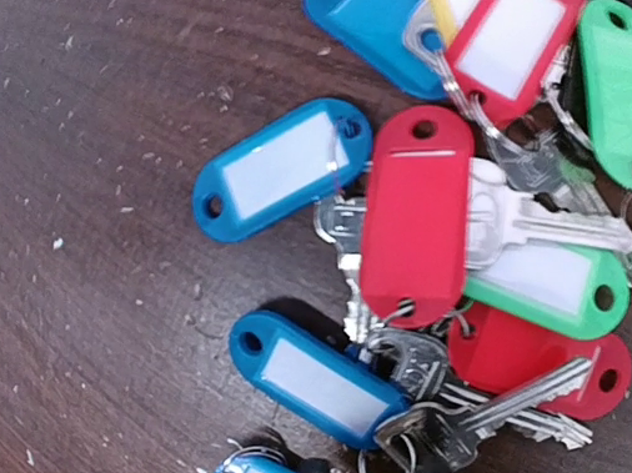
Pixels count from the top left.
Query: Sorting the blue tag @ (315, 151) and the red tag @ (415, 226) by pixel row counted from the top, smallest first, which ends up first in the list: the blue tag @ (315, 151) or the red tag @ (415, 226)? Answer in JSON.
Result: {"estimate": "the blue tag"}
Query: Using screen coordinates where y increases downward, is the dy needed to move a cursor from the blue tag @ (315, 151) to the blue-tagged key @ (322, 386) positive or negative? Answer in JSON.
Result: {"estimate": "positive"}
Query: If you stood facing the lens, would the red tag @ (415, 226) be on your right compared to the blue tag @ (315, 151)? Answer in JSON.
Result: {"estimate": "no"}
Query: Suppose the red tag @ (415, 226) gets flicked horizontally so it leaves the picture as soon as possible. Does it go left or right? Answer in JSON.
Result: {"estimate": "right"}
